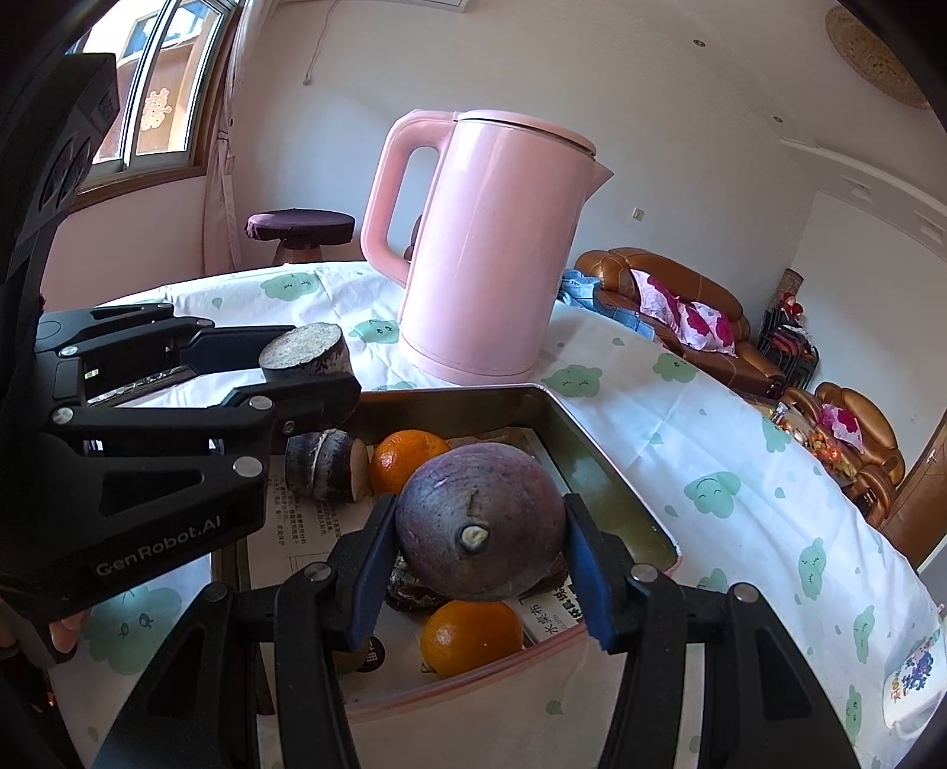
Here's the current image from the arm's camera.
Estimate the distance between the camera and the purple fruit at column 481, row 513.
3.4 inches
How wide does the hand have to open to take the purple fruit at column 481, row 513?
1.8 inches
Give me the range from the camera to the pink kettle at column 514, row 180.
8.8 inches
